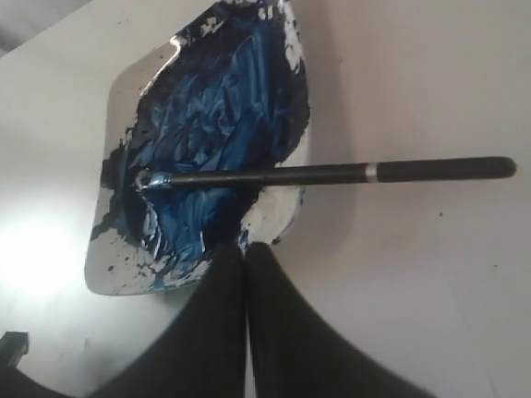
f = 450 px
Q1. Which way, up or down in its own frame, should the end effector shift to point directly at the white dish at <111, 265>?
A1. Down

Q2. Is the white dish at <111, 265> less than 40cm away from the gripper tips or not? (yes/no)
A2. Yes

